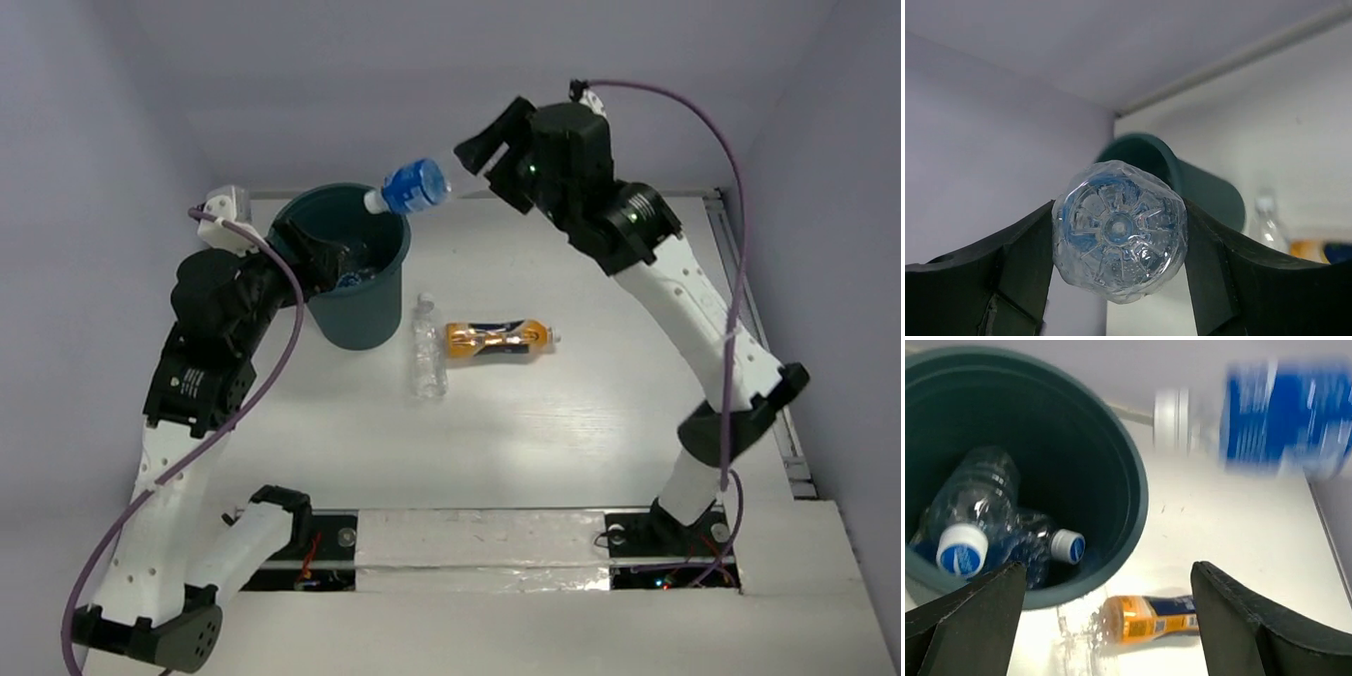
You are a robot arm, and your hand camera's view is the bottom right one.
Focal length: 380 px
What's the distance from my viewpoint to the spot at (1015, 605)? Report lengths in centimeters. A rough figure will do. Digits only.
14
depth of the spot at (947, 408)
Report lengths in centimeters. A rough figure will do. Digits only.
34
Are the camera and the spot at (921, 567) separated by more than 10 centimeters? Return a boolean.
true
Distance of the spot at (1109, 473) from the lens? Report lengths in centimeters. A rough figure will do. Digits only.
37
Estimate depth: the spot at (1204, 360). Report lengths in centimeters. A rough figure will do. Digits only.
68
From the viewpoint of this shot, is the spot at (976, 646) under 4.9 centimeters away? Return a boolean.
false
